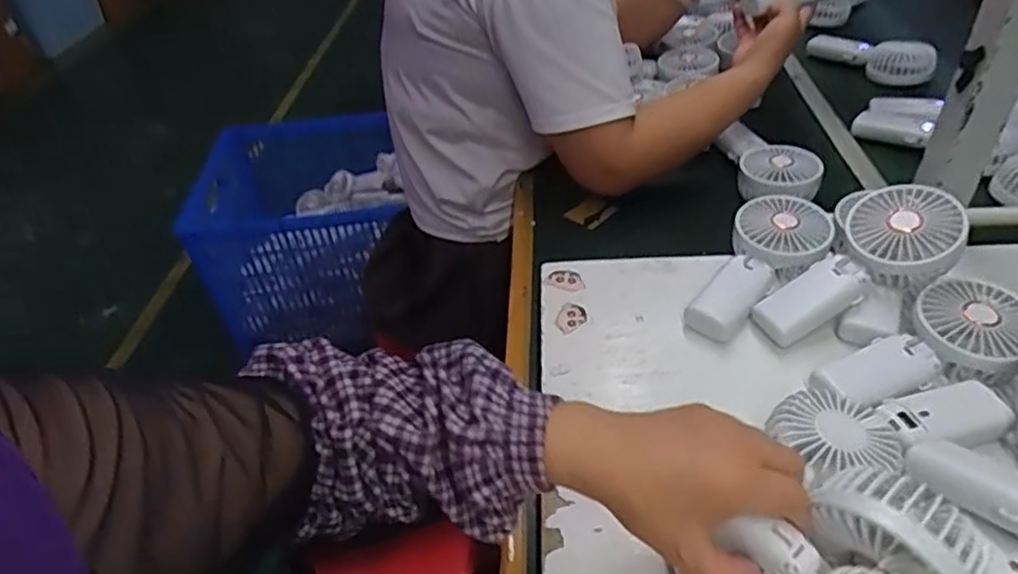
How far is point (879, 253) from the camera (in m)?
0.530
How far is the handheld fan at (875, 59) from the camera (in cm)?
100.6
